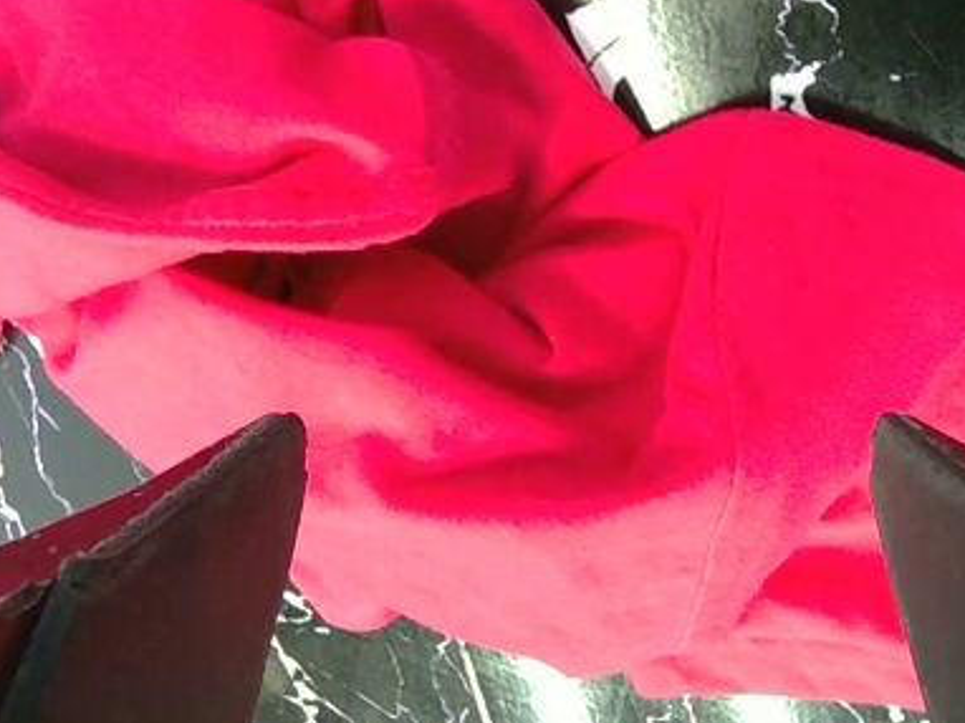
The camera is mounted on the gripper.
Which way is the cloth located at (236, 125) from the fingertips, left or right, and how far (cm)? Just the number. Positive means right. Answer: -6.7
How far forward is the cloth located at (236, 125), measured from the fingertips along where the gripper points (cm)? Just the number. Answer: 6.6
